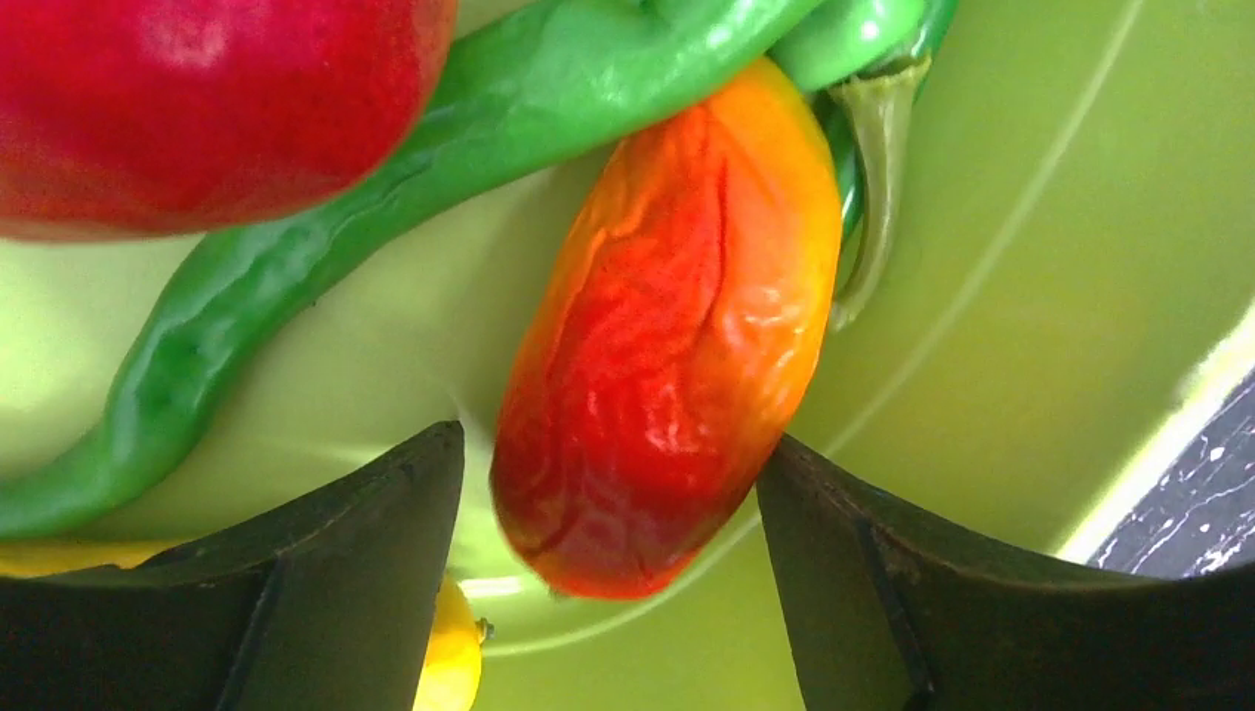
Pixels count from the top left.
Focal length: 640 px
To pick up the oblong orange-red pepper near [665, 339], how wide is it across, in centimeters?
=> Approximately 4.8 centimetres.
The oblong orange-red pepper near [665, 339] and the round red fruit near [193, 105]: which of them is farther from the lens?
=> The oblong orange-red pepper.
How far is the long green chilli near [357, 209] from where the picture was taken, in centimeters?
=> Approximately 9.9 centimetres.
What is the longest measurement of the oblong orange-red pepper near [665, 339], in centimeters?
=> Approximately 10.0 centimetres.
